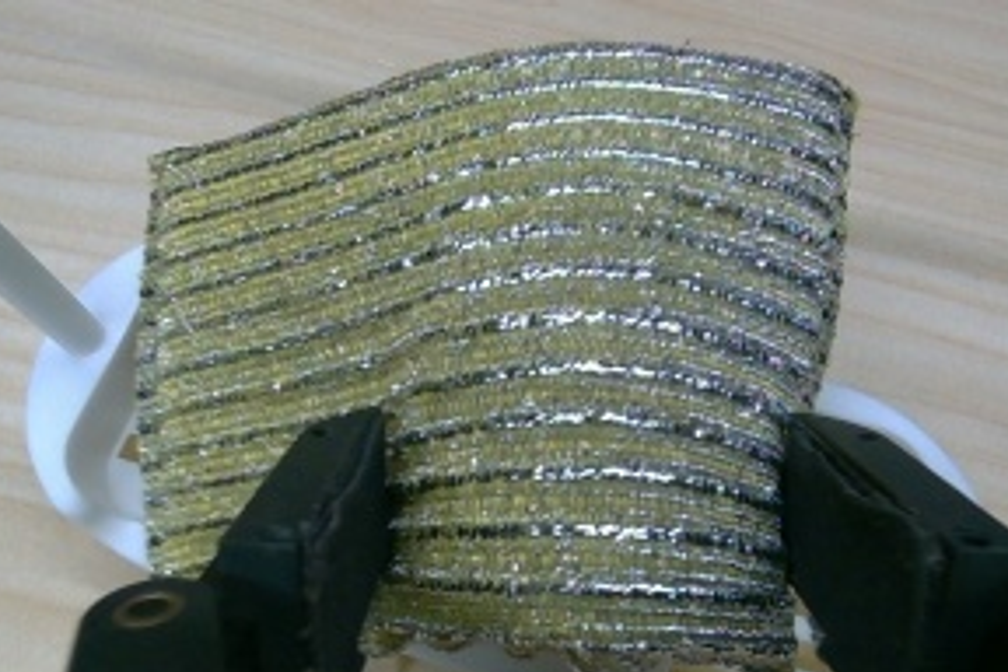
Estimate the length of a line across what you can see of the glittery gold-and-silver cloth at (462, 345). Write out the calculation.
True size ≈ 9.0 cm
Edges: (141, 314), (820, 380)
Size in the image = √((820 − 141)² + (380 − 314)²) = 682 px
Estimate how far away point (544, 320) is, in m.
0.083
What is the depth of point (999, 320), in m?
0.175
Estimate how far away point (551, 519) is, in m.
0.079
